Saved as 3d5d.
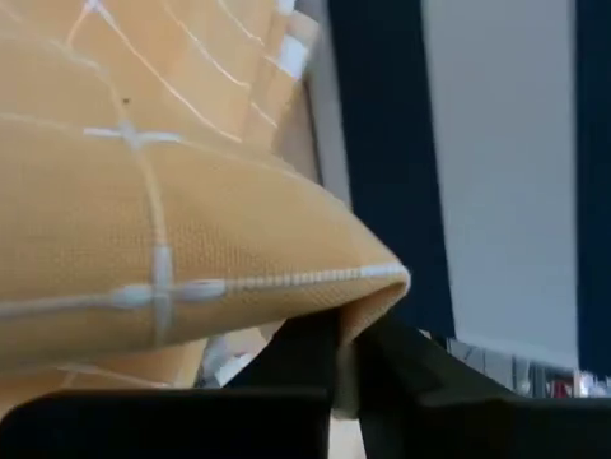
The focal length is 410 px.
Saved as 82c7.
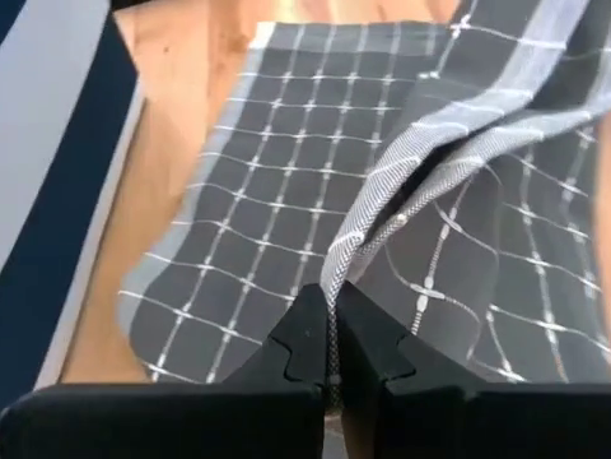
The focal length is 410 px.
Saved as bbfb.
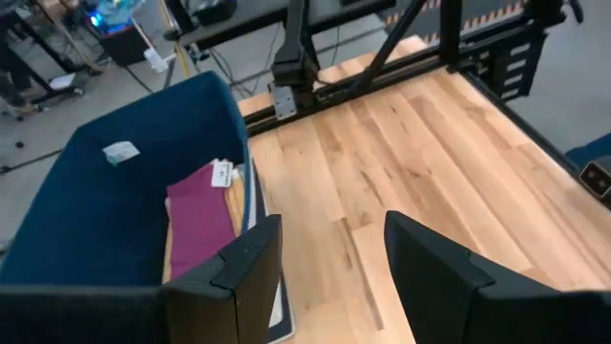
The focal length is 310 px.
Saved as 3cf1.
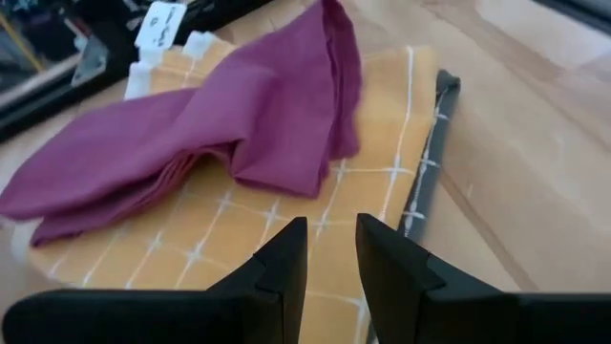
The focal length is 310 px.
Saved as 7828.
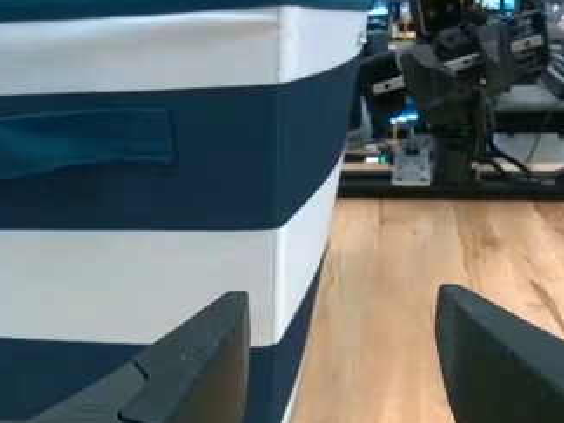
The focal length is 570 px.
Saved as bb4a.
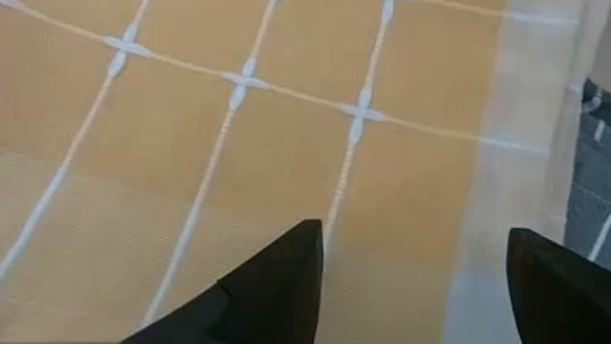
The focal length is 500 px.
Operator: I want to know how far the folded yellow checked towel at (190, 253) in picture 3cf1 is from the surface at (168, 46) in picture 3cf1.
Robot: 19.0 centimetres
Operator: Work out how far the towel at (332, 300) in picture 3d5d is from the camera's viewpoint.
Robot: 8.3 centimetres
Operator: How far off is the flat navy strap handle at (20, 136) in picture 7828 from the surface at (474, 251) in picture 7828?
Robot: 45.6 centimetres
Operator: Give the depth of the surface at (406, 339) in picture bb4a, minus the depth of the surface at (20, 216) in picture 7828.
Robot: -15.0 centimetres
